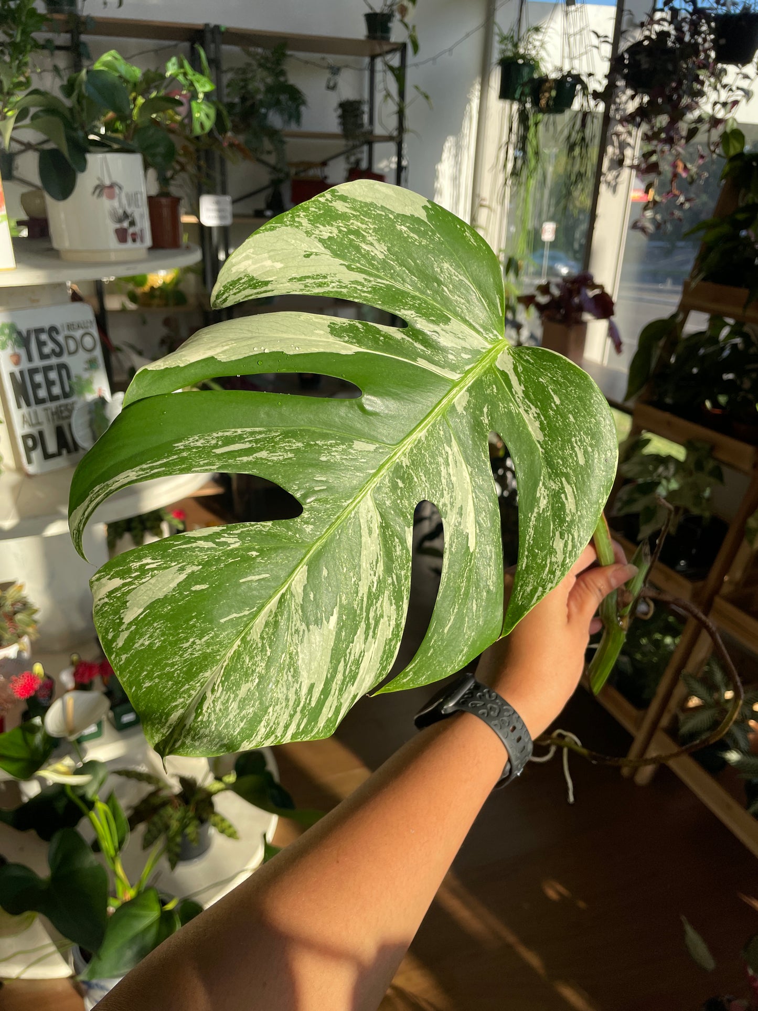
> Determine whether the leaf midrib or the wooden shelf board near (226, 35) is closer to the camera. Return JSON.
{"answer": "leaf midrib"}
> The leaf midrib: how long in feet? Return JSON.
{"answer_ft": 1.0}
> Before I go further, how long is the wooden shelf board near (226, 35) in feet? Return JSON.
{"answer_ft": 3.2}
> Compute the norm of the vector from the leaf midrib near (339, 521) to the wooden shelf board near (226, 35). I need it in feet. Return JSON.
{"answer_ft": 7.9}
